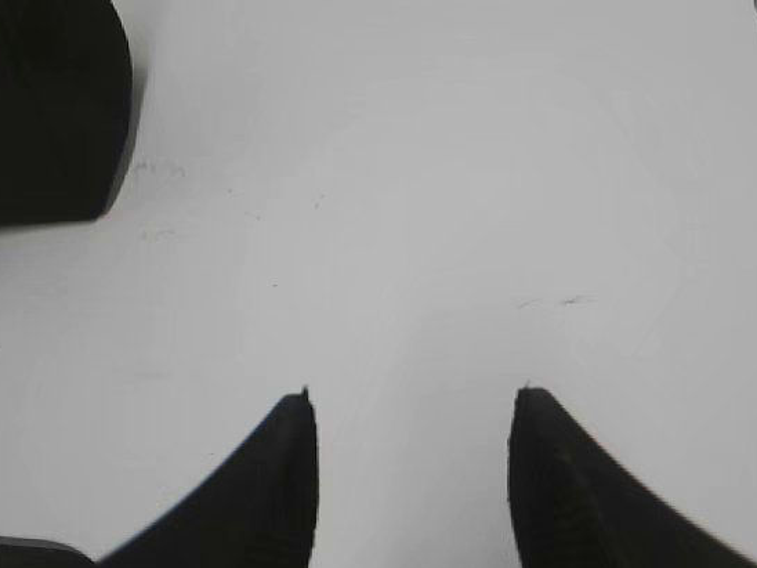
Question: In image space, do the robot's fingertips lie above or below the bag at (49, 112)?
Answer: Below

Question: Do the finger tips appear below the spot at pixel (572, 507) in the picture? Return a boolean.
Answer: False

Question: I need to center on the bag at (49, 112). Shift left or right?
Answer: Left

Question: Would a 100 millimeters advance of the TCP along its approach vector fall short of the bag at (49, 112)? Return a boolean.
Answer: True

